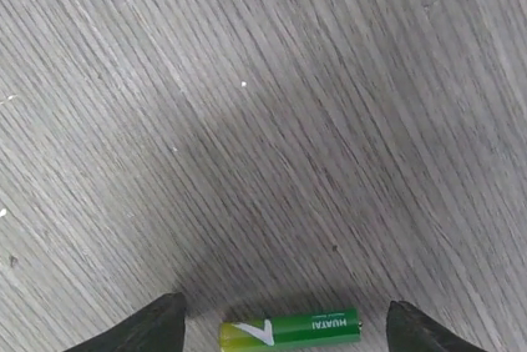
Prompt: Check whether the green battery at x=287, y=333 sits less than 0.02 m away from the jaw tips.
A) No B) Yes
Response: B

